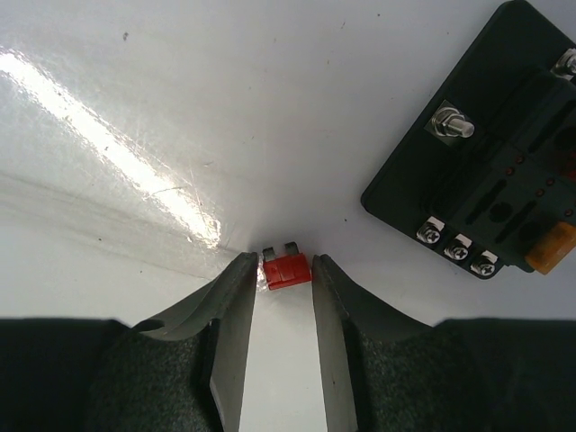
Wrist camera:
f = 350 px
Question: Estimate the true distance between the surface at (523,281) and the surface at (125,302). A rough figure will do. Say it as you would aloud.
Answer: eighteen centimetres

Question: Measure the surface at (162,17) to the surface at (558,103), straight line. A rough figure will do. Say it as you would aloud.
Answer: thirteen centimetres

Question: What's the depth to the surface at (125,302)? A rough figure will do. Say it as you would aloud.
Answer: sixteen centimetres

Question: What is the depth value of the surface at (169,131)? A rough figure will do. Say it as you would aloud.
Answer: thirteen centimetres

Question: If I'm looking through this camera, how far away is the surface at (487,212)? A rough figure will do. Say it as you would aloud.
Answer: twelve centimetres

Question: Find the distance between the surface at (225,15) and the camera. A rough figure will do. Say it as you would aloud.
Answer: eleven centimetres

